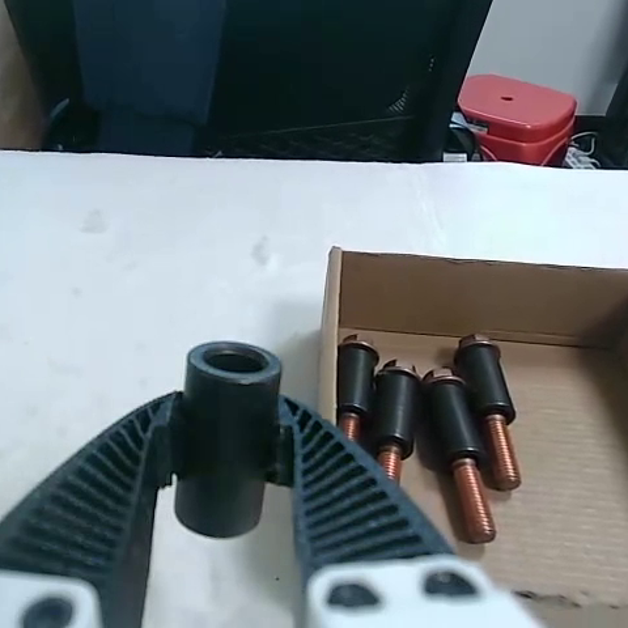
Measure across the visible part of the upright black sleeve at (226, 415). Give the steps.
Real size ≈ 4.4 cm
Endpoints: (226, 342), (226, 538)
Size in pixels = 538 − 342 = 196 px
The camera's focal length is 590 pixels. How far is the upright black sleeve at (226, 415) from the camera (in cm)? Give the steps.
Depth = focal length × real size / size in pixels = 590 × 4.4 / 196 = 13.2 cm
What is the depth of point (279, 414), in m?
0.130
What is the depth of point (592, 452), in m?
0.245
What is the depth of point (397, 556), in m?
0.085
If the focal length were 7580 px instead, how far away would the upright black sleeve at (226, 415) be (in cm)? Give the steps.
Depth = focal length × real size / size in pixels = 7580 × 4.4 / 196 = 170.2 cm
